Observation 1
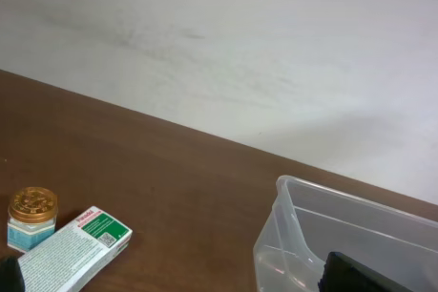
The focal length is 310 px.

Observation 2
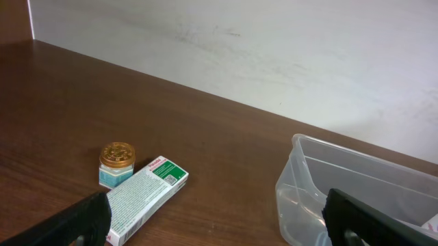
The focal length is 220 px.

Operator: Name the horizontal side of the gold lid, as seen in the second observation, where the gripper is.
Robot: right
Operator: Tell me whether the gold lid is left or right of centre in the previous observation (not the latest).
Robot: left
